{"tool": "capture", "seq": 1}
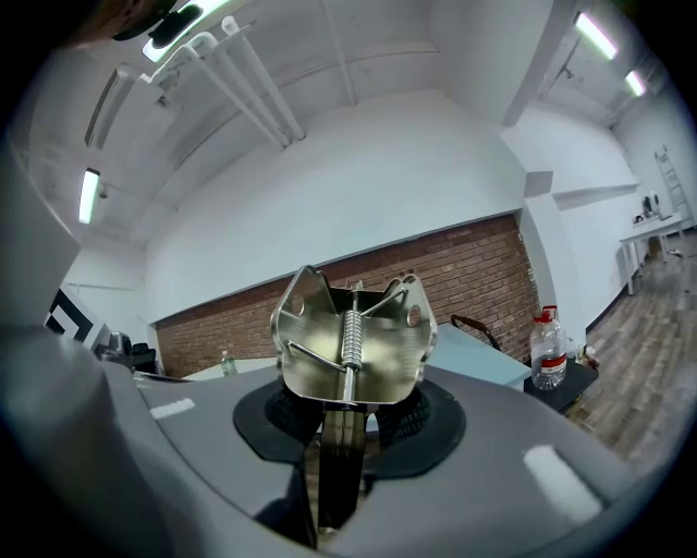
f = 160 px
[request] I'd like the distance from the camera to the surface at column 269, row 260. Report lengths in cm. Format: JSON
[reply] {"estimate_cm": 128.3}
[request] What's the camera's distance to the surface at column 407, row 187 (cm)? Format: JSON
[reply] {"estimate_cm": 109.2}
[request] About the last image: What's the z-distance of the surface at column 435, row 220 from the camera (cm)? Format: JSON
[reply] {"estimate_cm": 103.0}
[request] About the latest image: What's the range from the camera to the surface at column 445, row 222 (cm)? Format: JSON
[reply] {"estimate_cm": 101.4}
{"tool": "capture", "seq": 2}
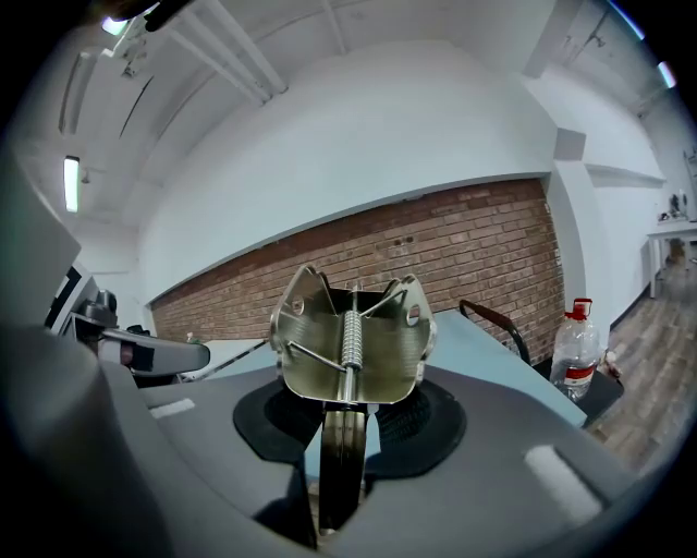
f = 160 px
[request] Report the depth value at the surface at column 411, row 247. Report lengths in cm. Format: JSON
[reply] {"estimate_cm": 87.8}
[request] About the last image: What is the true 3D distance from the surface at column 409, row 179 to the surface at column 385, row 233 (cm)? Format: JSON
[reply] {"estimate_cm": 31.5}
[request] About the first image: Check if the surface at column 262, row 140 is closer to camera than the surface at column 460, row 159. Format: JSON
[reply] {"estimate": false}
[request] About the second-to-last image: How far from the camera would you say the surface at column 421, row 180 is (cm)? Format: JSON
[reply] {"estimate_cm": 107.4}
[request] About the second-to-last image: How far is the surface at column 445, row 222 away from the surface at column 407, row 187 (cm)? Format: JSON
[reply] {"estimate_cm": 37.7}
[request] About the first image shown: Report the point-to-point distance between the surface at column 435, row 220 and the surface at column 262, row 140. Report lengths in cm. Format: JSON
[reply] {"estimate_cm": 209.4}
